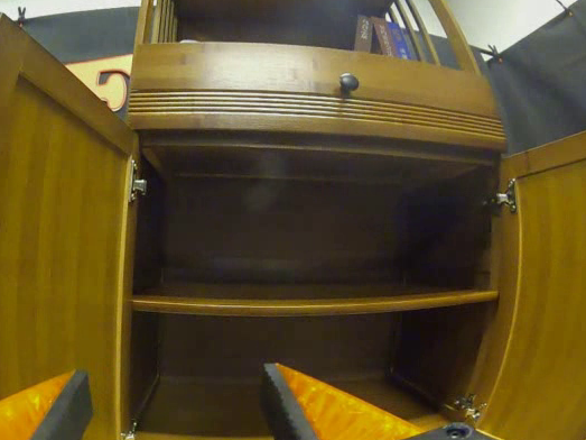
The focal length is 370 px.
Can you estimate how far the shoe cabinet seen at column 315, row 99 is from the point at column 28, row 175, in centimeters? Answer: Approximately 36.4 centimeters.
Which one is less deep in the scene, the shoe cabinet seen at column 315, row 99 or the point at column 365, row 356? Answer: The shoe cabinet seen at column 315, row 99.
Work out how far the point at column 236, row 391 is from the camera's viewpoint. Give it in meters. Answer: Approximately 0.713 meters.
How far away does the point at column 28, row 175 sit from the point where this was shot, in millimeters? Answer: Approximately 183 millimeters.
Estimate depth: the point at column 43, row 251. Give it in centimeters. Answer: Approximately 20.6 centimeters.
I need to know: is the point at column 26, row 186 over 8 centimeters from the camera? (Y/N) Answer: Y.
